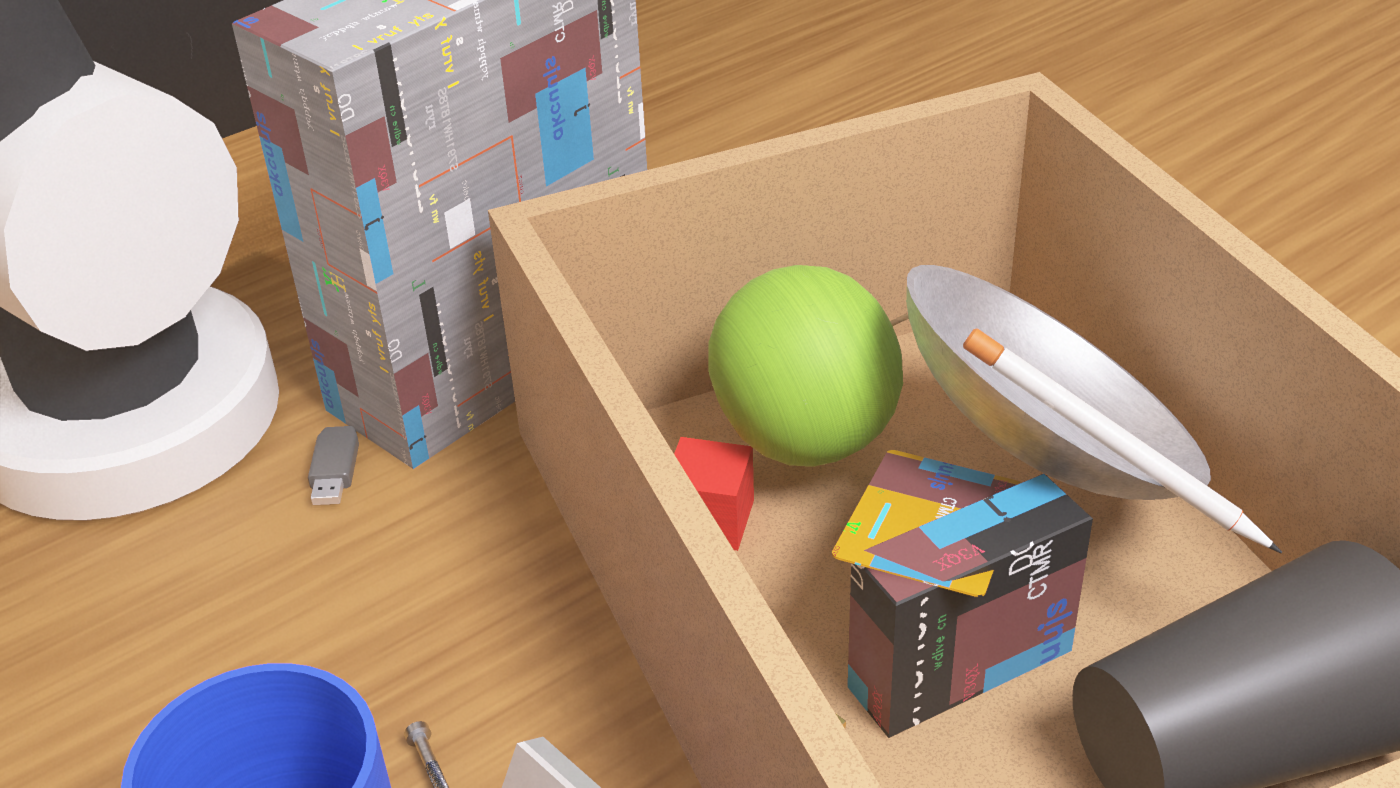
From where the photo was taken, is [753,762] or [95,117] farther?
[95,117]

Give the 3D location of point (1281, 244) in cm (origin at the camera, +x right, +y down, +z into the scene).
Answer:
(29.8, -7.7, 82.2)

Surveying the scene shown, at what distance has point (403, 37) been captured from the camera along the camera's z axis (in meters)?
0.607

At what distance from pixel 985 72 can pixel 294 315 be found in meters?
0.441

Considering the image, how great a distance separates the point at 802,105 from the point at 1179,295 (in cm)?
35.7

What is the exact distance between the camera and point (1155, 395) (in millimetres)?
685

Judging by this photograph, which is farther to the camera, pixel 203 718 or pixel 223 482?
pixel 223 482

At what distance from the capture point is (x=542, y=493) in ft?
2.289

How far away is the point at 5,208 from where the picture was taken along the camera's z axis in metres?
0.592

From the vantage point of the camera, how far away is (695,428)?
0.723 meters

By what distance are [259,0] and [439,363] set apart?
0.338 m

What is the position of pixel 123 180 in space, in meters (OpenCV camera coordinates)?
(-0.225, -0.083, 0.625)

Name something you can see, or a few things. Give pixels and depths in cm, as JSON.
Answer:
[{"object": "pen", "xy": [1114, 437], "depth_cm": 56.1}]

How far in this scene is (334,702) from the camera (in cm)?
50.0

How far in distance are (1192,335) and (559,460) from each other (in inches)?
10.29

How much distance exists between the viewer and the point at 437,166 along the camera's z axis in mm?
647

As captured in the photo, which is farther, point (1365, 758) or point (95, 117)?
point (95, 117)

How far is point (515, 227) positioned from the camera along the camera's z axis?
2.108 ft
